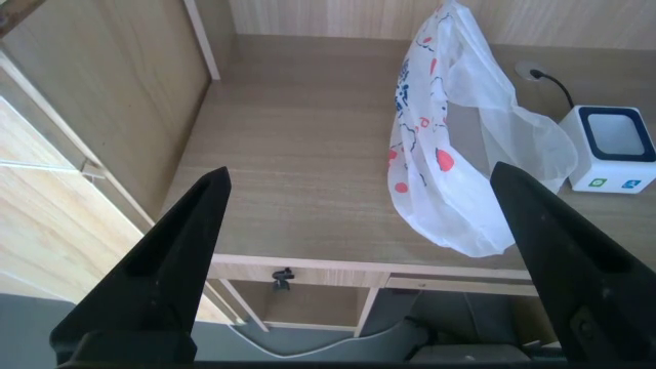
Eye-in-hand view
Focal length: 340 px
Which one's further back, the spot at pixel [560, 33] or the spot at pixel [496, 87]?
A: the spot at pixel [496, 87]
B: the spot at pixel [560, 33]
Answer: B
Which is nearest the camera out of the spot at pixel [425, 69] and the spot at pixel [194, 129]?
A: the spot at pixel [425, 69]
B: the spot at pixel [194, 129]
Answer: A
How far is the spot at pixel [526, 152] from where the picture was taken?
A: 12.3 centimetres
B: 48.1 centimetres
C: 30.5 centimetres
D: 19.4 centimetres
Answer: B
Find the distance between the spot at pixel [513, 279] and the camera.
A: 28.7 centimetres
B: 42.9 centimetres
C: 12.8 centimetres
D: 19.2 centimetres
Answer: B
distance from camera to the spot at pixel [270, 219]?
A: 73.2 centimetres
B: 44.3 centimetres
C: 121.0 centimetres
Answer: B
